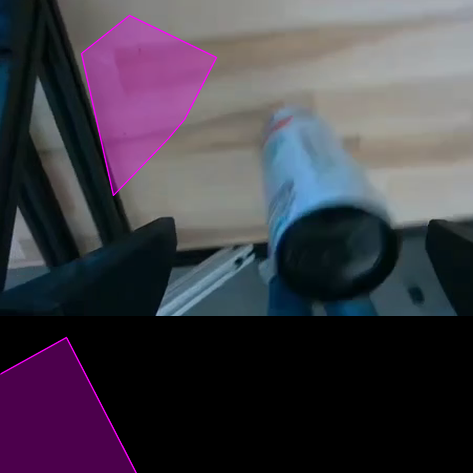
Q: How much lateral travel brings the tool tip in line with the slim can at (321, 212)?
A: right: 12 millimetres
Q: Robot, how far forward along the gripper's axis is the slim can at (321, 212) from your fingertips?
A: approximately 39 millimetres
